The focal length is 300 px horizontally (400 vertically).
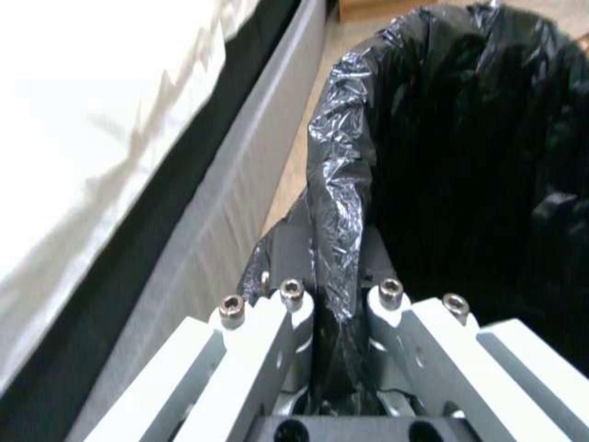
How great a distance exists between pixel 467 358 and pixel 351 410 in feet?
0.126

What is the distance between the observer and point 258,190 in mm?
642

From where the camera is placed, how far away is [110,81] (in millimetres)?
288

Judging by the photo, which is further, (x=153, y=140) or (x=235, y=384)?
(x=153, y=140)

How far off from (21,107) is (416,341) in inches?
11.47

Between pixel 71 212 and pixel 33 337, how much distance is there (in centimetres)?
8.2

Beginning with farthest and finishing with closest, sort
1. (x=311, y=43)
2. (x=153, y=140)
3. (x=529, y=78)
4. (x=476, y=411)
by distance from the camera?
(x=311, y=43), (x=153, y=140), (x=529, y=78), (x=476, y=411)

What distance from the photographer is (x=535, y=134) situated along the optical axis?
17.1 cm

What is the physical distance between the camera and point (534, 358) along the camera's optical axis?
2.71 inches

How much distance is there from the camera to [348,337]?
0.088 meters

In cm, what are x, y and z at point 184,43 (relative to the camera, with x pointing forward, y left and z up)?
(38.1, 13.9, 16.9)

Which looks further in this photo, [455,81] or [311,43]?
[311,43]

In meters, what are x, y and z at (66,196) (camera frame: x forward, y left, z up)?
(0.250, 0.191, 0.015)

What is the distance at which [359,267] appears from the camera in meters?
0.097

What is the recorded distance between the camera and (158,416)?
0.207 ft

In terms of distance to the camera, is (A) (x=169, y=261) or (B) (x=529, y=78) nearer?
(B) (x=529, y=78)

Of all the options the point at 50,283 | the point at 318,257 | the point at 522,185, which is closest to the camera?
the point at 318,257

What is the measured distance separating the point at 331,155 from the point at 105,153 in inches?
10.21

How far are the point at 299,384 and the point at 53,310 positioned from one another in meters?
0.267

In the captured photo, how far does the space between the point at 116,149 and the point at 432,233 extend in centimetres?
29.4

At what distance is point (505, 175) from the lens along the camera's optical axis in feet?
0.608

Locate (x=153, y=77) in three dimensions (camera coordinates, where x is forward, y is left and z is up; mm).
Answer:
(335, 157, 121)

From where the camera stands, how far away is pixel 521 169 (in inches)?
7.11
